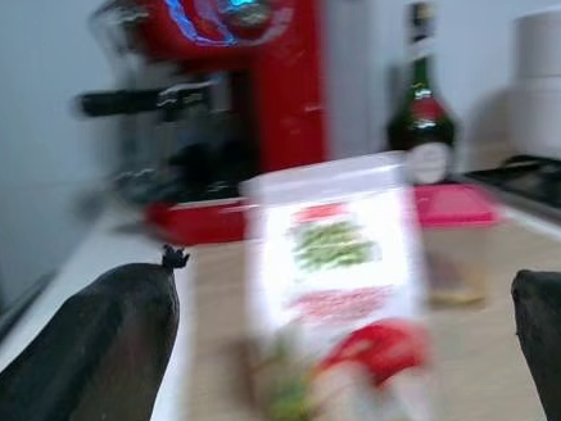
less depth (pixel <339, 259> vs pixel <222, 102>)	Pixel <339, 259>
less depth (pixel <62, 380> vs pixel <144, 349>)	Pixel <62, 380>
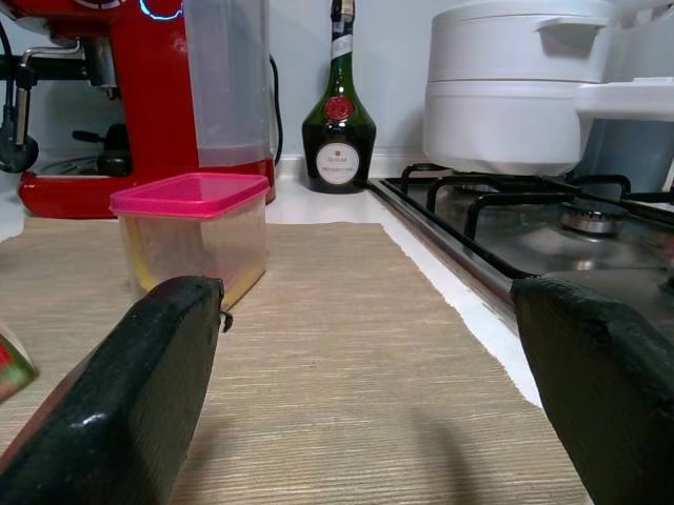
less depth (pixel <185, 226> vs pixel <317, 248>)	Pixel <185, 226>
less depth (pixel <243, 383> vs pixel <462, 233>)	Pixel <243, 383>
